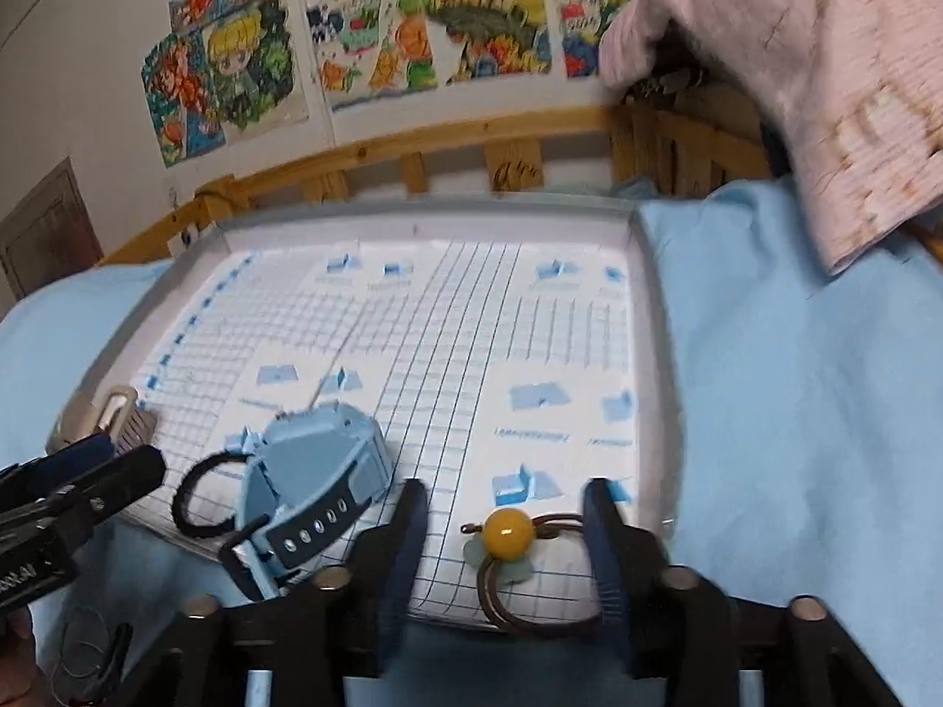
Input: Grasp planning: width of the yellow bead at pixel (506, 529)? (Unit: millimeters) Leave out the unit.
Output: 17
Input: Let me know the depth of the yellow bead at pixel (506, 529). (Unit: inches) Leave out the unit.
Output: 5.7
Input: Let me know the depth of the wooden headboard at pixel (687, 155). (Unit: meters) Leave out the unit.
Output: 0.699
